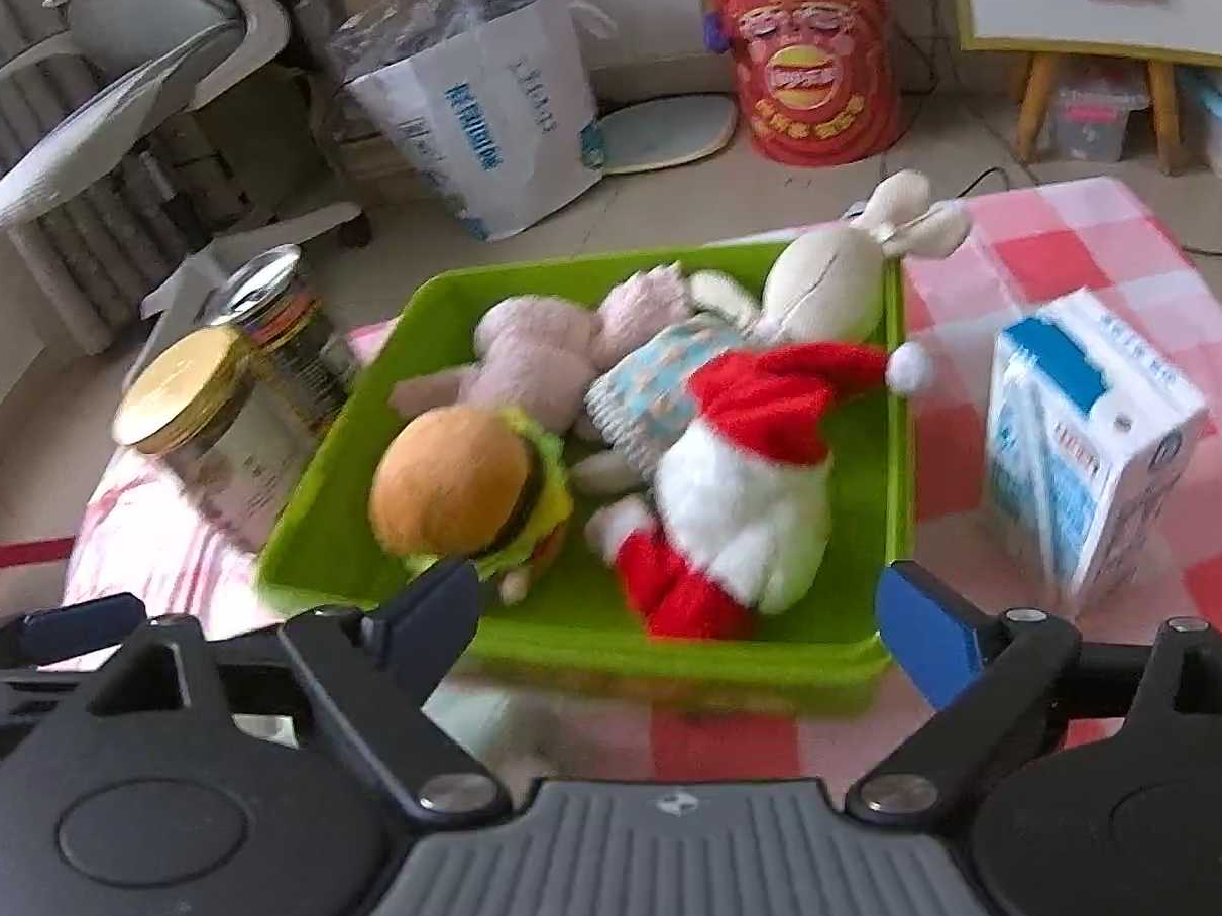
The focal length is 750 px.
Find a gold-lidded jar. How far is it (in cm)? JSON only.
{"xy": [197, 412], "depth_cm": 30.9}
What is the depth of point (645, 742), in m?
0.26
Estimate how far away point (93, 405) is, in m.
1.19
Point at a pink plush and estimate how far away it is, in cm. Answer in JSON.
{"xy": [545, 348], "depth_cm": 34.0}
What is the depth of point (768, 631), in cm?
26.7
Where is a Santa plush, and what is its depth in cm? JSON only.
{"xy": [735, 544], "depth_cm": 24.1}
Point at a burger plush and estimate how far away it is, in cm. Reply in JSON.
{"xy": [471, 480], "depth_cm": 27.2}
